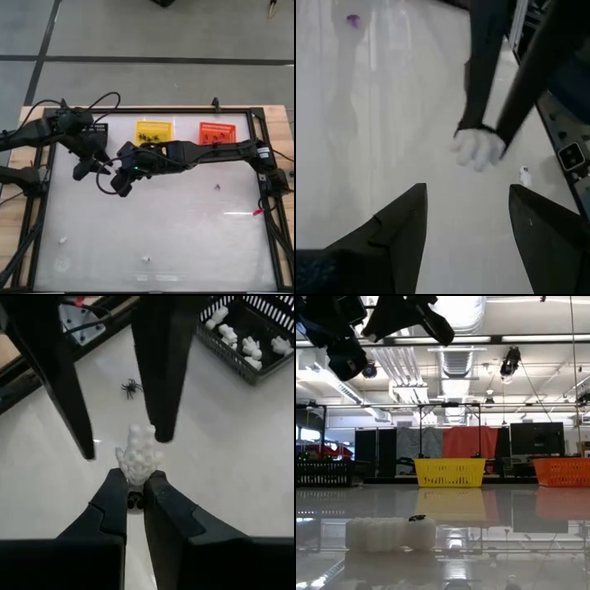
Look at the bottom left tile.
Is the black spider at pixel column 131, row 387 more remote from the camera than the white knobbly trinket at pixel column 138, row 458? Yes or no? Yes.
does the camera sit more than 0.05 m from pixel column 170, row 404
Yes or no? Yes.
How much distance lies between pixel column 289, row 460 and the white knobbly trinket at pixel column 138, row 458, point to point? About 0.272 m.
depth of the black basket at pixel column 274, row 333 About 0.376 m.
